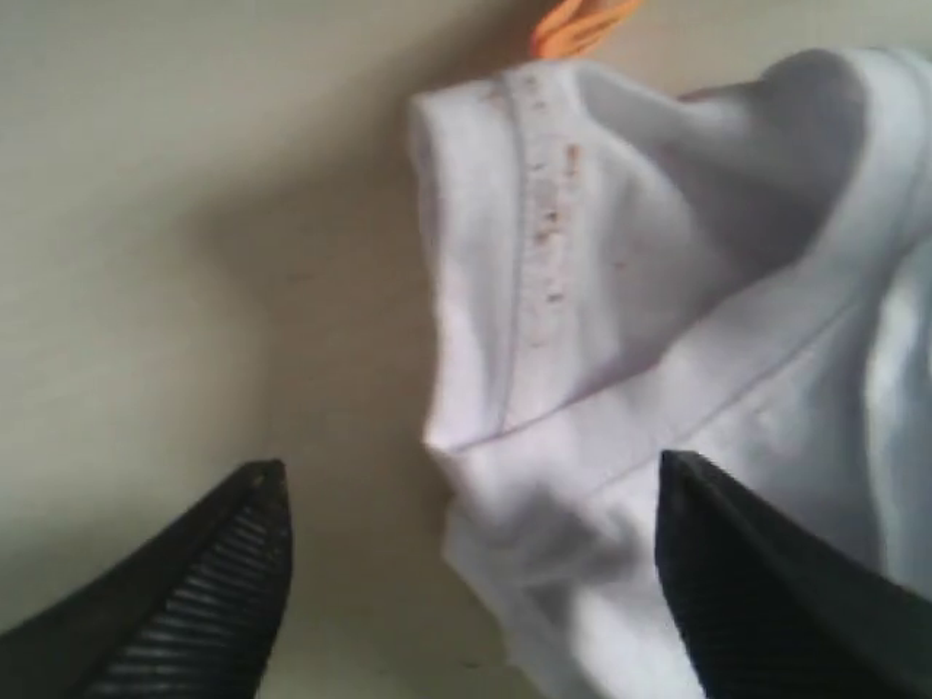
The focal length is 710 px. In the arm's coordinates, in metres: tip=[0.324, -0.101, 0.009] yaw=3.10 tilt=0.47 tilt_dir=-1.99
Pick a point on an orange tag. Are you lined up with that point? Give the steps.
Orange tag: at (574, 25)
Where the gripper would land: (452, 488)
Gap right in the picture ≈ 0.028 m
Gap up in the picture ≈ 0.099 m
Picture right, in the arm's axes = (cos(yaw), sin(yaw)) = (cos(3.10), sin(3.10)) = (-0.999, 0.042)
Picture up, in the arm's axes = (-sin(yaw), cos(yaw)) = (-0.042, -0.999)
Move = gap right × picture right + gap up × picture up = 0.028 × (-0.999, 0.042) + 0.099 × (-0.042, -0.999) = (-0.032, -0.098) m
New position = tip + move = (0.324, -0.101) + (-0.032, -0.098) = (0.292, -0.199) m
Length of the move = √((-0.032)² + (-0.098)²) = 0.103 m
Lined up (within 0.02 m)? 0.103 ≥ 0.02, so no
